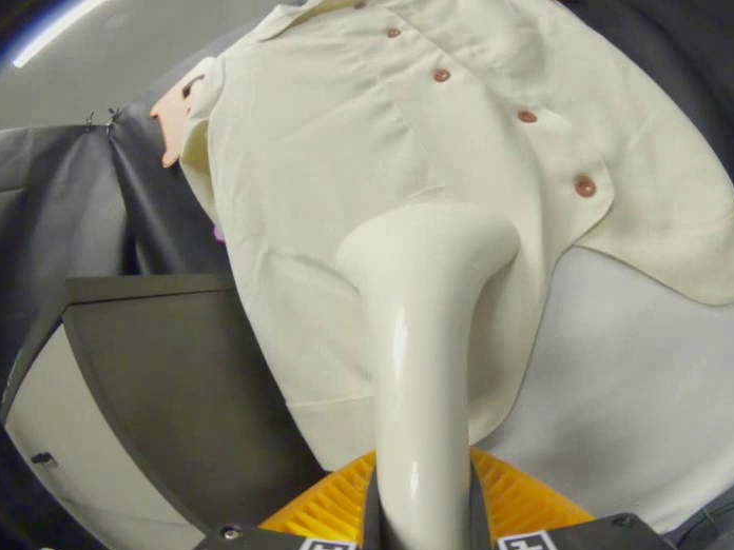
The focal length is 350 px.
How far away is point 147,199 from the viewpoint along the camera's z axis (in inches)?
29.28

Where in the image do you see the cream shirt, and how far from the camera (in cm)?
[400,126], 23.4 cm

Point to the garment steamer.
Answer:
(425, 379)

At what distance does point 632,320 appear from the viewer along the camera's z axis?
164mm

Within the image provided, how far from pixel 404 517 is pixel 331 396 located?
0.14 metres

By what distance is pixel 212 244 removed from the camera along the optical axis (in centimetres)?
69.4

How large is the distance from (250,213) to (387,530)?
0.25 metres

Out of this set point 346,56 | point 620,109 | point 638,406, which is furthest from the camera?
point 346,56

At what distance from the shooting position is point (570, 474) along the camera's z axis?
15.5cm

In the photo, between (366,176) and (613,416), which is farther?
(366,176)

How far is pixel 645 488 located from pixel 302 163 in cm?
37.0

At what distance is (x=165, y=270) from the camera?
2.345ft

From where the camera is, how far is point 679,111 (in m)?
0.16

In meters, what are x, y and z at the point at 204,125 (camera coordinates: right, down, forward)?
(-0.173, -0.176, 0.294)

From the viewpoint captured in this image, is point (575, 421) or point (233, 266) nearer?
point (575, 421)

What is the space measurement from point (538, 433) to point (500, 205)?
16.7 cm

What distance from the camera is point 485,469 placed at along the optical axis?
10.5 cm

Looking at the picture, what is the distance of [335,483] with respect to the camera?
0.340ft

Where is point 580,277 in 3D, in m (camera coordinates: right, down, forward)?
(0.130, -0.001, 0.183)
